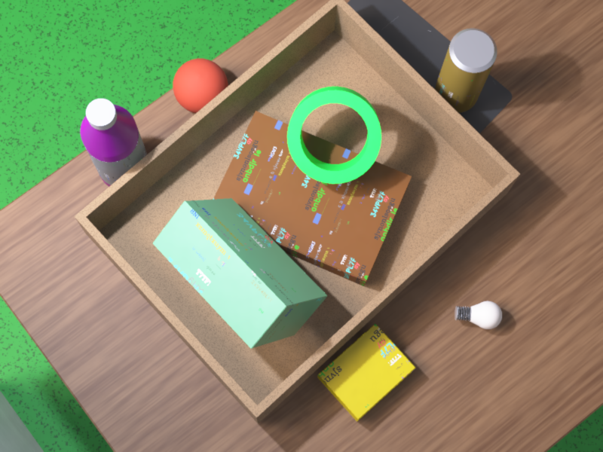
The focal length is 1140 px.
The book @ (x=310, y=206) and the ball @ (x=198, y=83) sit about 0.6 feet from each other.
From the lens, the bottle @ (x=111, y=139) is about 3.9 feet away.
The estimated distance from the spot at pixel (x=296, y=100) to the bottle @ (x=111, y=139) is 0.9 feet.
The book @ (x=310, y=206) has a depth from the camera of 4.3 feet.
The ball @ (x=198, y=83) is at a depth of 4.3 feet.
